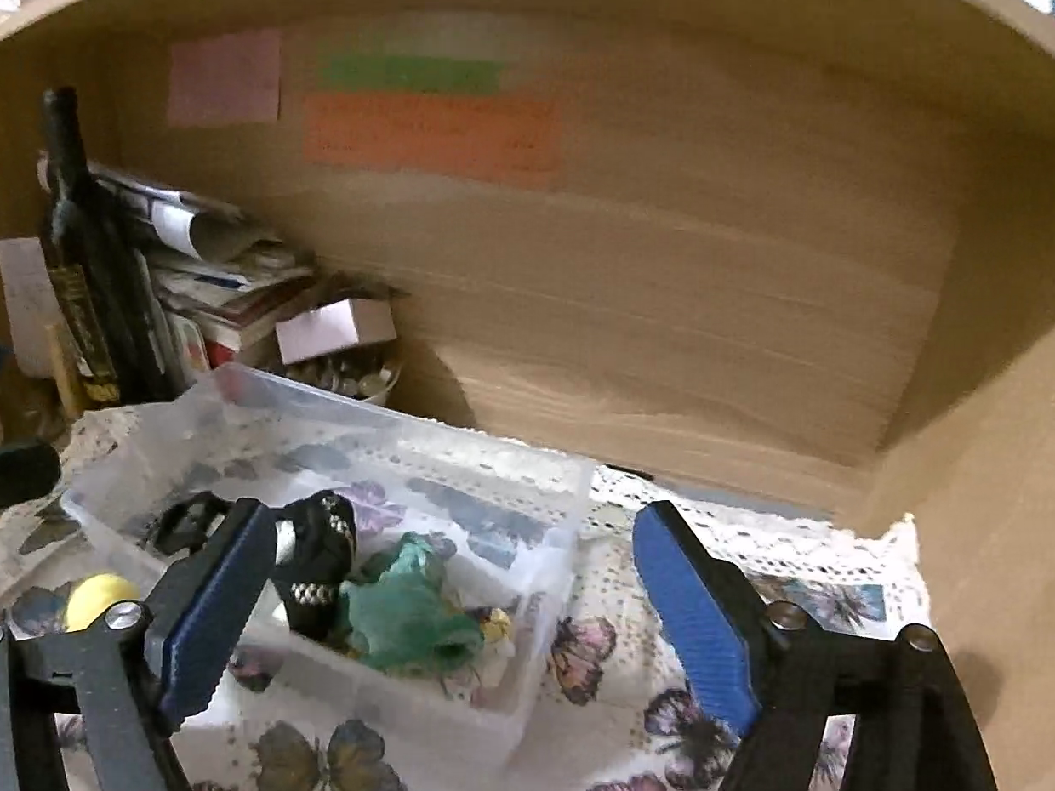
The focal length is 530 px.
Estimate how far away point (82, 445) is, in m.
0.34
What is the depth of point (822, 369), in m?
0.33
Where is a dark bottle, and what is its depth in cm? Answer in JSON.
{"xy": [99, 291], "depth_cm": 31.7}
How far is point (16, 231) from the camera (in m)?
0.35
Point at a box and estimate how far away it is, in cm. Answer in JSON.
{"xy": [355, 321], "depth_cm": 38.1}
